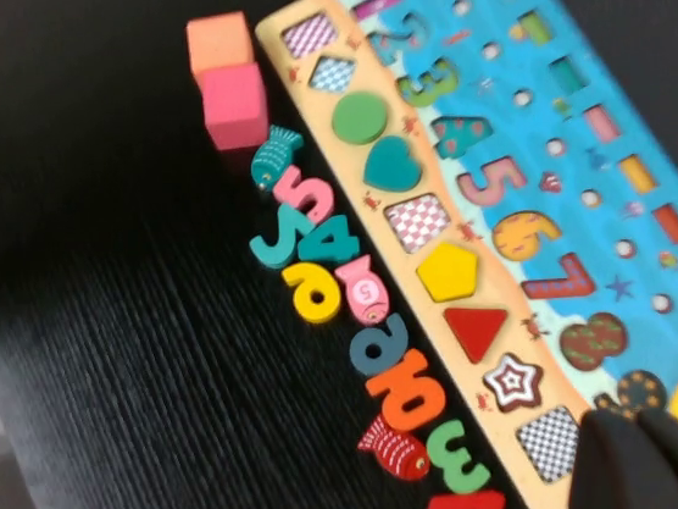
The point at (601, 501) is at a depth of 0.100 meters.
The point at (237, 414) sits 0.430 meters from the camera.
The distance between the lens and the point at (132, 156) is 0.486 meters.
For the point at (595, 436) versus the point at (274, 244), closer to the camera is the point at (595, 436).
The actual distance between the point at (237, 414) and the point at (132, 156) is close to 0.184 meters.
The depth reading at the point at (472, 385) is 0.425 meters.
